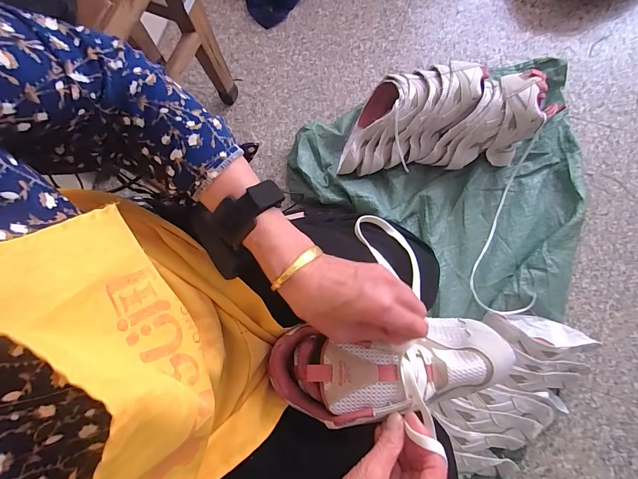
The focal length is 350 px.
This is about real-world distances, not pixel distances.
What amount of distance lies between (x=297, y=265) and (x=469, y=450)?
0.537m

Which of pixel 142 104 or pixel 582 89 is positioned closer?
pixel 142 104

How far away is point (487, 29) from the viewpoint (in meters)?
0.950

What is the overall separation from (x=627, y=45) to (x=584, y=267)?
639mm

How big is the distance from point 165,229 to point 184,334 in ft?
0.405

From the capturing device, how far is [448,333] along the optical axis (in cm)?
39.0

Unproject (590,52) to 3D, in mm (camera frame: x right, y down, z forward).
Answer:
(734, -505, 940)

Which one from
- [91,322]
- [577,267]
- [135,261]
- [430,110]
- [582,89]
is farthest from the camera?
[582,89]

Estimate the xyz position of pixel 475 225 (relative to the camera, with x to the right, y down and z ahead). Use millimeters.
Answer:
(365, -32, 811)

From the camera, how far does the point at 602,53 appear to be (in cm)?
93.7

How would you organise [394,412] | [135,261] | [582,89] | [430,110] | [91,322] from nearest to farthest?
1. [91,322]
2. [135,261]
3. [394,412]
4. [430,110]
5. [582,89]

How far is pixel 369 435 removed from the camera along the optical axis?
34.4 cm

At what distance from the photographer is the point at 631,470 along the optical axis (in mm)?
716

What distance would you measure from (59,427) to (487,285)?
2.549 ft

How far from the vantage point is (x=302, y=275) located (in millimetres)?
296

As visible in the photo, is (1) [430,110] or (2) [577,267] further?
(2) [577,267]

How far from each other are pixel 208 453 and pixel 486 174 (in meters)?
0.805

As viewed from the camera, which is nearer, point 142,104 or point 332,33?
point 142,104

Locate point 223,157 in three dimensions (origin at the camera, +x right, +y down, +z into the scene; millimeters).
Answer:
(-79, -68, 288)

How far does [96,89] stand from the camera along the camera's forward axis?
250 millimetres

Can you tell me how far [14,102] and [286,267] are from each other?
0.205 metres

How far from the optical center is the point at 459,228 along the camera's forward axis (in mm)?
809

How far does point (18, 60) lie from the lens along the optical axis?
0.205 metres
